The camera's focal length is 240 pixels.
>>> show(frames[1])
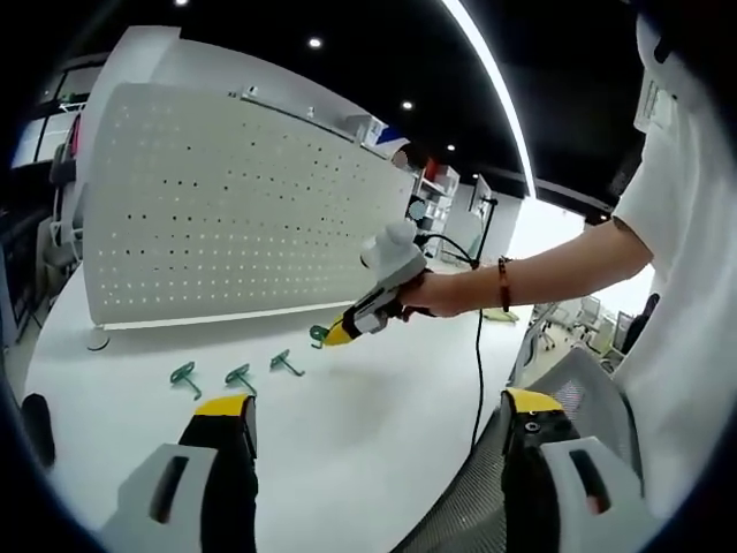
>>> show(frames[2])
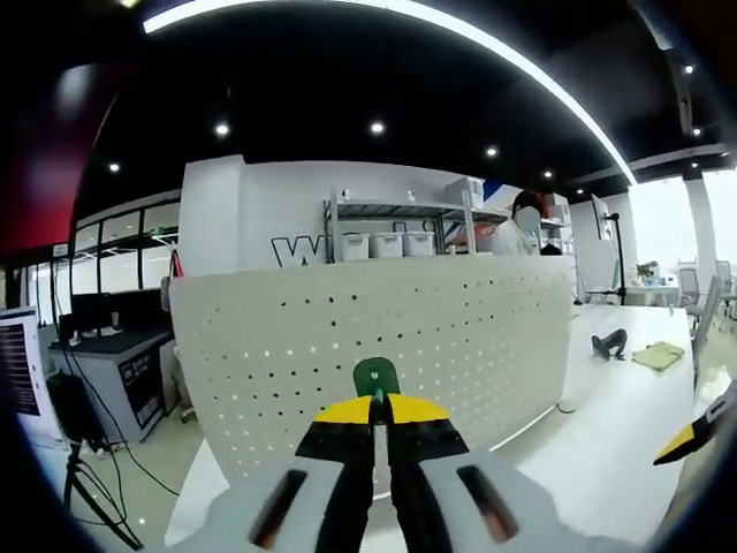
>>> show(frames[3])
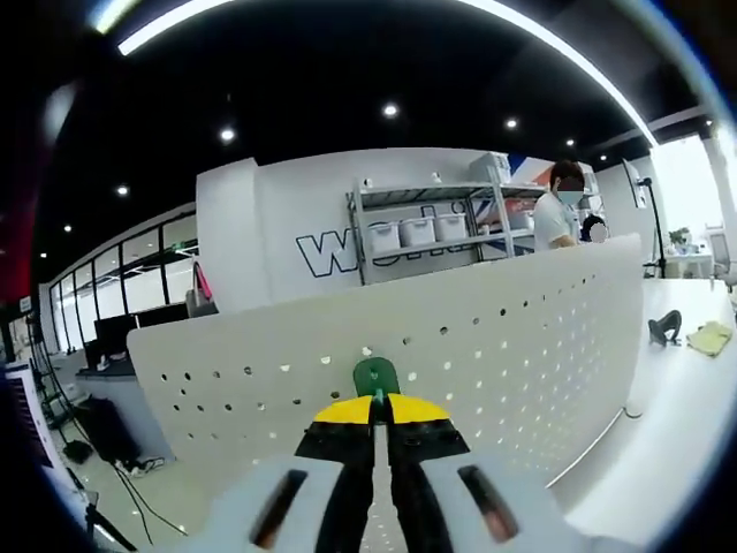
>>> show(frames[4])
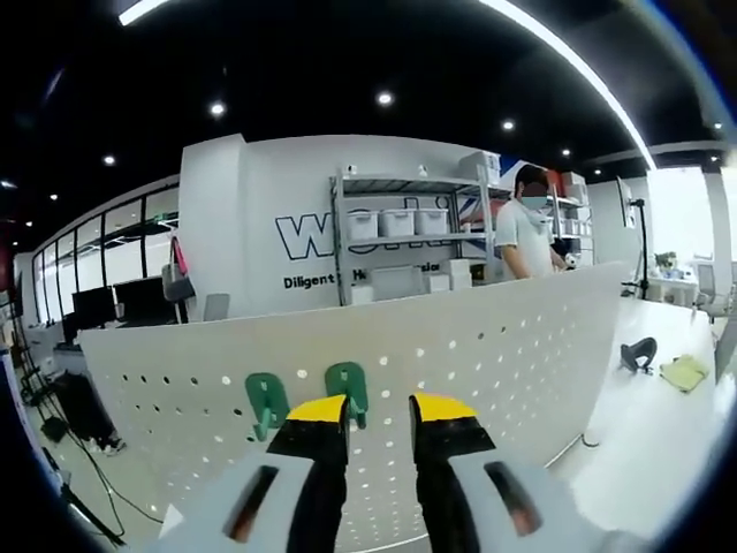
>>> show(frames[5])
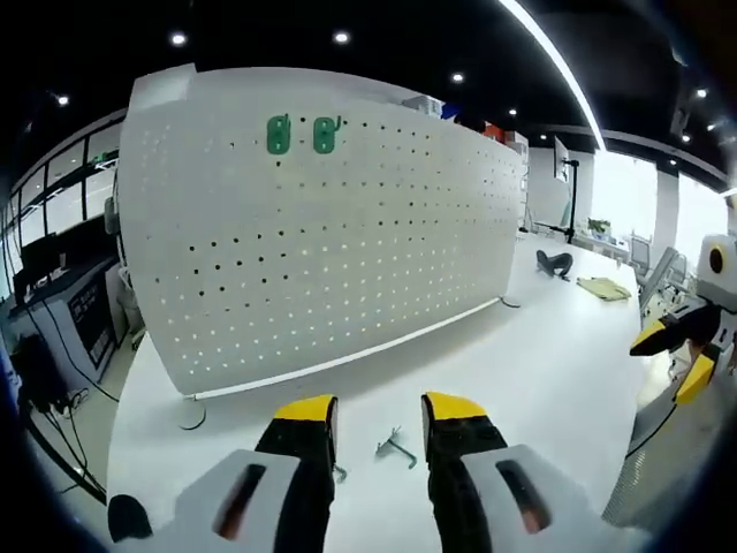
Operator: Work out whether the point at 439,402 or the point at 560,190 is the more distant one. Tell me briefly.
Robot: The point at 560,190 is more distant.
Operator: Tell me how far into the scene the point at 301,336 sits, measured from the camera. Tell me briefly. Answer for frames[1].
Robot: I'd say 16 inches.
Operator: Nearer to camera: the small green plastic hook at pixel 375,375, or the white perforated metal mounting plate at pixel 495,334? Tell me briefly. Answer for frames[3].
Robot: The small green plastic hook is nearer the lens.
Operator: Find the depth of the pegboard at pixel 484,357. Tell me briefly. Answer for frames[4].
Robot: Depth: 7 inches.
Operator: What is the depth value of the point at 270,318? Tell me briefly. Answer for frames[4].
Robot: 5 inches from the camera.
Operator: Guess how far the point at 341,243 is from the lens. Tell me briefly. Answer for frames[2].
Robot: Its depth is about 85 inches.
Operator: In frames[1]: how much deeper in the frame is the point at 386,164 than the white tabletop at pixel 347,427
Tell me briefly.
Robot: 11 inches.
